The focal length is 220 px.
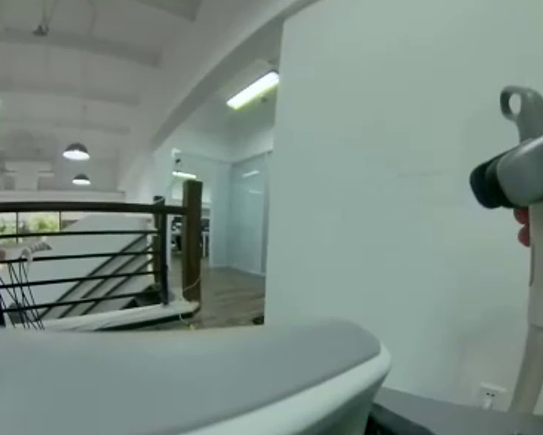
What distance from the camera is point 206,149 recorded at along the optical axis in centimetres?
462.5

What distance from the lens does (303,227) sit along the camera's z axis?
0.972 metres

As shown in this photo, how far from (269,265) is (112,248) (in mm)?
1697

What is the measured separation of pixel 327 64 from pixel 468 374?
132.3 centimetres

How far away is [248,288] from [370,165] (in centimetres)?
267.0

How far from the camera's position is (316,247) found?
0.908 metres

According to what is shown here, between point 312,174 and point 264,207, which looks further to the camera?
point 264,207

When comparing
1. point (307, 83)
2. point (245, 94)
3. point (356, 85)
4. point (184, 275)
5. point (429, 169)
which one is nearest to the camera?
point (429, 169)

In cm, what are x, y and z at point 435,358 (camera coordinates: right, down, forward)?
(51.6, 42.2, 50.1)

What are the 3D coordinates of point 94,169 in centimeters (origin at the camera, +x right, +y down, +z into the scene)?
(-473.9, -146.3, 538.7)

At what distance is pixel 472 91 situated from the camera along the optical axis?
1.694ft

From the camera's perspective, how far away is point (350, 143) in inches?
32.92

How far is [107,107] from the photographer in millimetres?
4221

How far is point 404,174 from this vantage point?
0.673 m

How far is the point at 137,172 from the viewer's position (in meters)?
4.598

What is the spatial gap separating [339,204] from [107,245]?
2.063 meters

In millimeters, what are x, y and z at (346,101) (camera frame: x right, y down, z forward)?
(290, -480, 865)

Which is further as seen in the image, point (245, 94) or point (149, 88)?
point (149, 88)

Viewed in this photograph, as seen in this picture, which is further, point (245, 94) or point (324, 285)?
point (245, 94)

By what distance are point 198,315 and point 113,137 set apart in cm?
528.4

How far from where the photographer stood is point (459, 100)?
0.549 m

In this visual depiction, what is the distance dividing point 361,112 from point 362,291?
2.227 ft

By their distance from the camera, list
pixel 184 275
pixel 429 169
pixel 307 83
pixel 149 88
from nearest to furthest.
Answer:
pixel 429 169 < pixel 307 83 < pixel 184 275 < pixel 149 88
